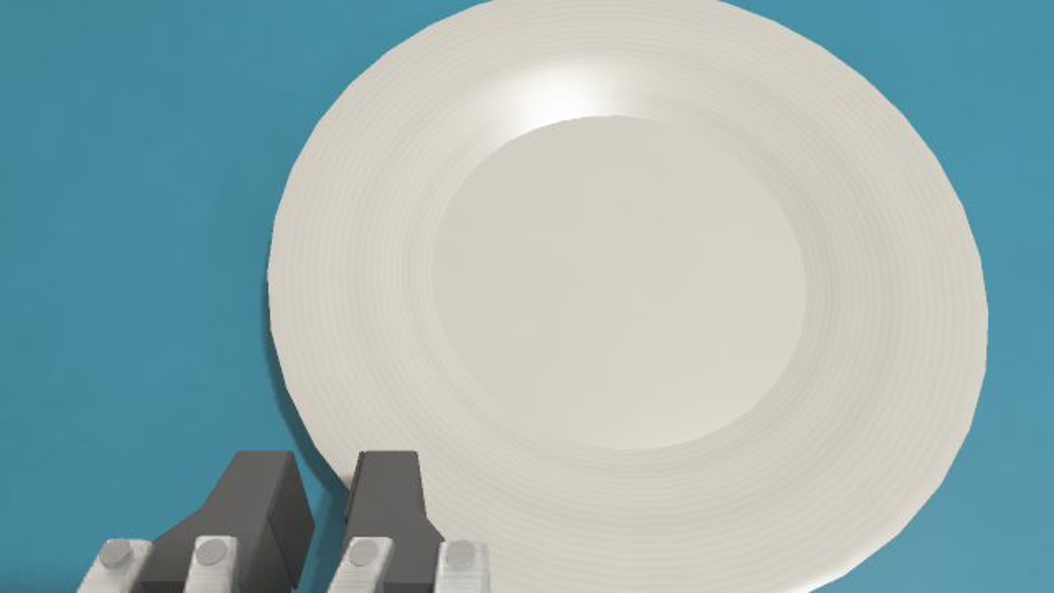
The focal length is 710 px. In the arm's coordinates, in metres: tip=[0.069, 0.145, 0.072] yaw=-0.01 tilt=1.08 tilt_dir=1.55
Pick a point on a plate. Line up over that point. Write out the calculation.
Plate: pixel (633, 295)
Going straight down, the gripper lands at: (367, 514)
Error right in the picture ≈ 0.064 m
Error up in the picture ≈ 0.056 m
Picture right, in the arm's axes = (cos(yaw), sin(yaw)) = (cos(-0.01), sin(-0.01)) = (1.000, -0.010)
Picture up, in the arm's axes = (-sin(yaw), cos(yaw)) = (0.010, 1.000)
Move = error right * picture right + error up * picture up = 0.064 * (1.000, -0.010) + 0.056 * (0.010, 1.000) = (0.065, 0.055) m
Goal = tip + move = (0.069, 0.145) + (0.065, 0.055) = (0.134, 0.200) m
Distance to move = sqrt(0.065^2 + 0.055^2) = 0.085 m
Lined up before the move (within 0.02 m)? 0.085 >= 0.02, so no
